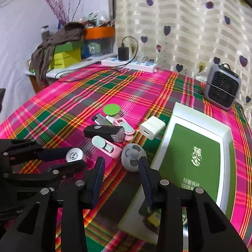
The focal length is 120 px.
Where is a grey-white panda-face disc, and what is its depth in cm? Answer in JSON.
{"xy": [133, 157], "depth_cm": 16.4}
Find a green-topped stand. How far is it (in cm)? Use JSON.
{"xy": [111, 111], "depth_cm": 22.1}
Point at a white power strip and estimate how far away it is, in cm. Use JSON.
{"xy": [130, 65], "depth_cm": 45.7}
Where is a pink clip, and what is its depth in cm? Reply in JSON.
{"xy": [106, 146], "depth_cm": 17.9}
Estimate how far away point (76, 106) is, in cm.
28.3
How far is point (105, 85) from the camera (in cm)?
35.4
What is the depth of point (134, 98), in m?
0.301
